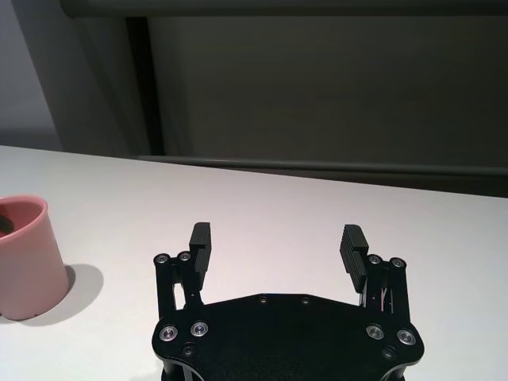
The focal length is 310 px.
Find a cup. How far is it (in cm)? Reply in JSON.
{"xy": [25, 257], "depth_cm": 22.7}
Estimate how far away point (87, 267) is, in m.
0.304
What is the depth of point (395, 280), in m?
0.136
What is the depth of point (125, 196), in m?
0.418
